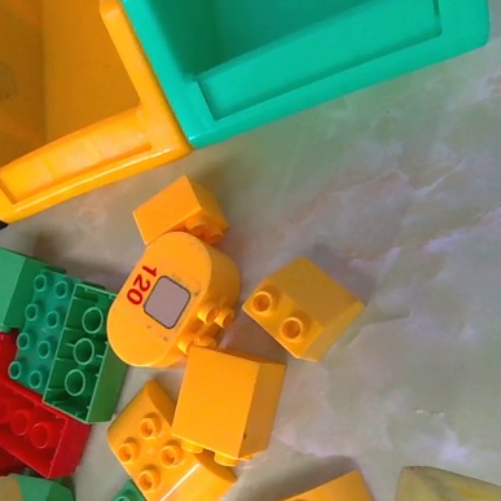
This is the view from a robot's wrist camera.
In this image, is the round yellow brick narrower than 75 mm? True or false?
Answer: true
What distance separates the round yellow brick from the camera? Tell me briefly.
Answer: Maybe 217 mm.
